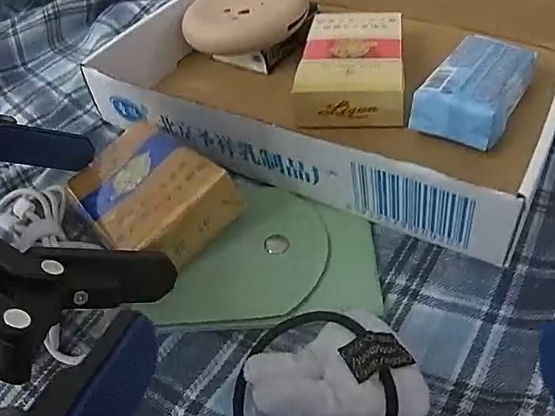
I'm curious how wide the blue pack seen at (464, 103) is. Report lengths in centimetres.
4.7 cm
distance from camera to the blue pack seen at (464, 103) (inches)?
8.8 in
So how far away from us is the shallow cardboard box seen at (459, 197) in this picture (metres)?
0.172 m
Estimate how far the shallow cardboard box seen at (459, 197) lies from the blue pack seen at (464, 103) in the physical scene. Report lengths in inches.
2.7 in
